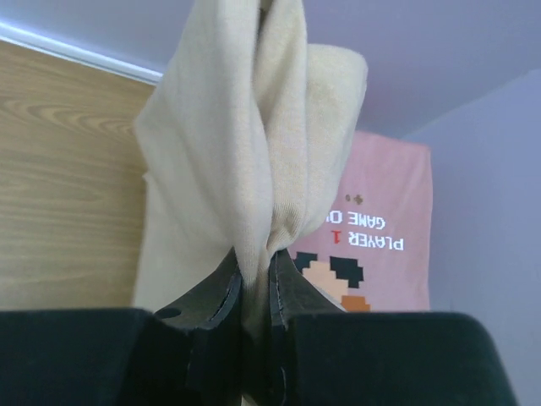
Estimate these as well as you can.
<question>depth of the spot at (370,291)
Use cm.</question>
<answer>32.4 centimeters</answer>
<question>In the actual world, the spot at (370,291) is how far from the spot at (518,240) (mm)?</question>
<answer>171 millimeters</answer>
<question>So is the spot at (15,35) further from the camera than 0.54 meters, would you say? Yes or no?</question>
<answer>no</answer>
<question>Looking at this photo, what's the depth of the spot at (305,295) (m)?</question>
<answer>0.085 meters</answer>
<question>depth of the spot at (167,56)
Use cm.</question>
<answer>36.4 centimeters</answer>
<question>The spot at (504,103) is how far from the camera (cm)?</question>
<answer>37.7 centimeters</answer>
